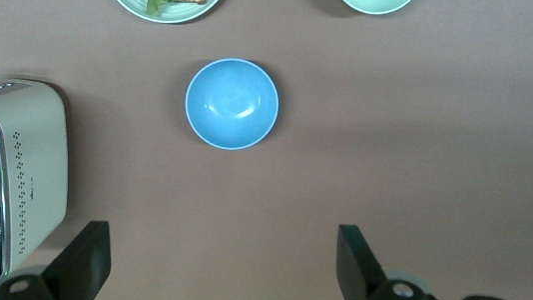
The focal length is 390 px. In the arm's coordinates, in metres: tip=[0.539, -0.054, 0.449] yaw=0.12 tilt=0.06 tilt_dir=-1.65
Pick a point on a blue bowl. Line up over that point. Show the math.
Blue bowl: at (231, 95)
Spot straight below the gripper: (245, 97)
Error right in the image ~ -0.023 m
Error up in the image ~ 0.005 m
Image right, in the arm's axes = (cos(yaw), sin(yaw)) = (cos(0.12), sin(0.12)) = (0.993, 0.120)
Image up, in the arm's axes = (-sin(yaw), cos(yaw)) = (-0.120, 0.993)
Move = error right * image right + error up * image up = -0.023 * (0.993, 0.120) + 0.005 * (-0.120, 0.993) = (-0.023, 0.002) m
Goal = tip + move = (0.539, -0.054) + (-0.023, 0.002) = (0.516, -0.052) m
Length of the move = sqrt((-0.023)**2 + 0.002**2) = 0.023 m
Lined up before moving (within 0.02 m)? 0.023 >= 0.02, so no
